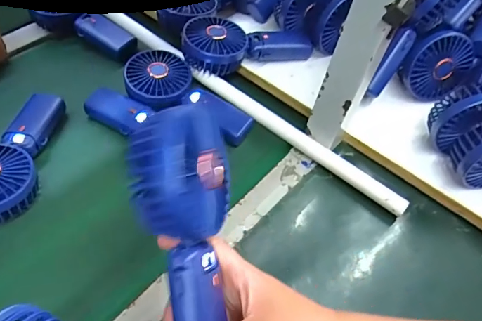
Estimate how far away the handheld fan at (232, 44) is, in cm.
58.0
